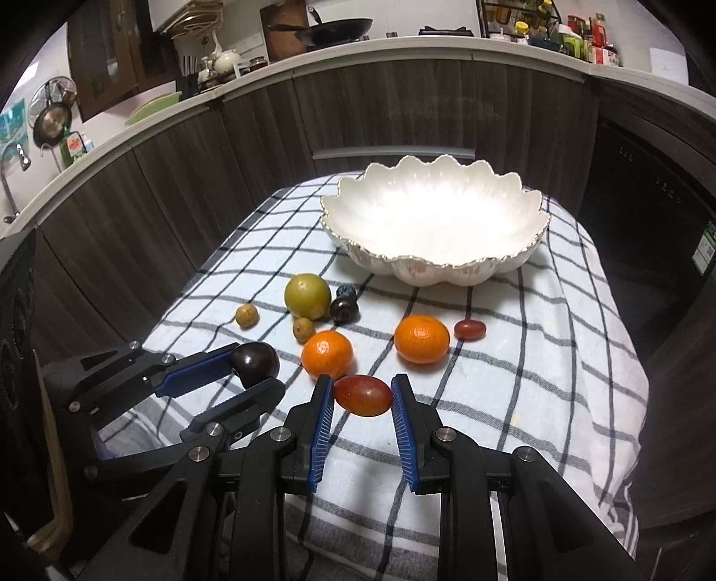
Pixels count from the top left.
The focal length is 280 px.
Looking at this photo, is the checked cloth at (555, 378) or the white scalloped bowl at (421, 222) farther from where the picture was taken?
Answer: The white scalloped bowl
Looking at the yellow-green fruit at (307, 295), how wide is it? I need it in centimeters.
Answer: Approx. 4.8 cm
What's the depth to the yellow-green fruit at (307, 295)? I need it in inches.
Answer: Approx. 10.2 in
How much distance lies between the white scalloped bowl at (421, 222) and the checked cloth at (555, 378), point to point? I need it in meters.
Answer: Approx. 0.267 m
